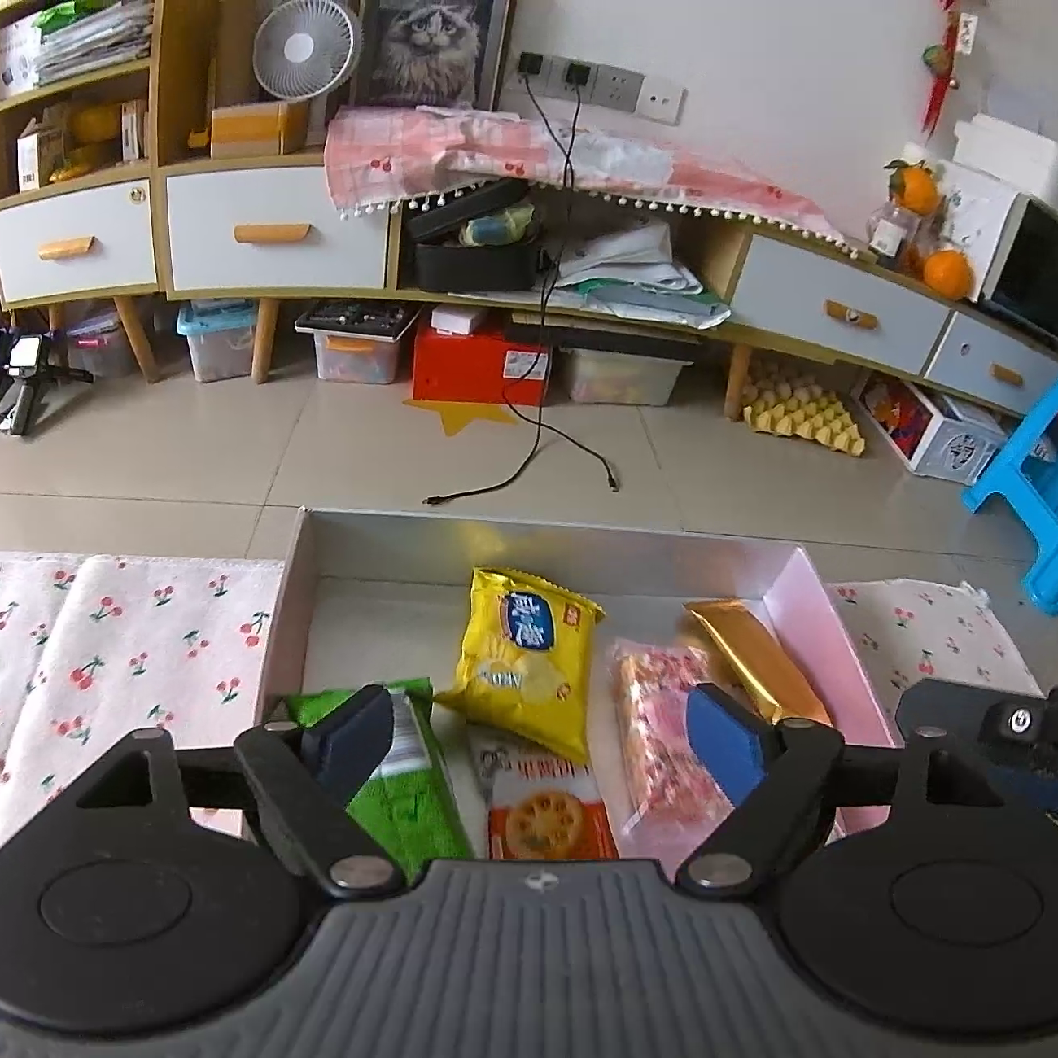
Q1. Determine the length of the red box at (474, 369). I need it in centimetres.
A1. 21.9

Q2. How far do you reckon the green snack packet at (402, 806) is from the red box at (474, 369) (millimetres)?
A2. 866

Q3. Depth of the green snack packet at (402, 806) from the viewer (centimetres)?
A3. 16.7

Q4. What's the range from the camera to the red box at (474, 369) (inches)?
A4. 37.2

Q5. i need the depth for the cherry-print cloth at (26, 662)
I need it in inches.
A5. 8.2

